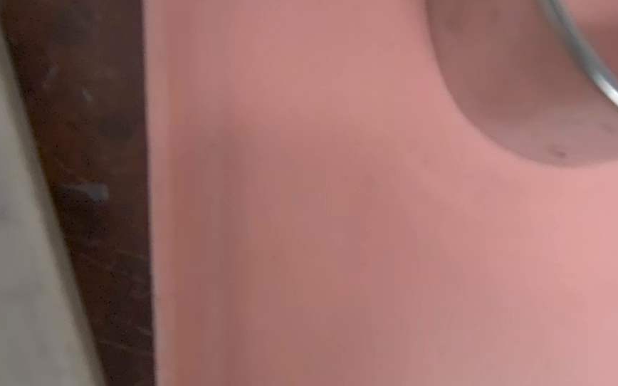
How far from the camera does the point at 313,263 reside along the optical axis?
8.7cm

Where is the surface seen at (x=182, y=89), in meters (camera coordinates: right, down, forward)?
(-0.019, -0.014, 0.082)

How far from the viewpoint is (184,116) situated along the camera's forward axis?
0.082m

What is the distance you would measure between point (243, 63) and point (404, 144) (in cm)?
3.1

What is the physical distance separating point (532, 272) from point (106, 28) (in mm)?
87

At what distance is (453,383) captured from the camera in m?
0.089

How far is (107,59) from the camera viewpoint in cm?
8.9

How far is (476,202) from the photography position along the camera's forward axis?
0.295 feet

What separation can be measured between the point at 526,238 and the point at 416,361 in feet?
0.104

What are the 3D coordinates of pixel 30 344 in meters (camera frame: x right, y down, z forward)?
(-0.046, 0.024, 0.083)

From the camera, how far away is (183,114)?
0.268 ft

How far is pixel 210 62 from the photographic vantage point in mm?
85

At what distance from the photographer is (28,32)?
0.290 feet

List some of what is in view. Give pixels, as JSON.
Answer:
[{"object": "shiny round metal ring cutter", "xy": [487, 37]}]
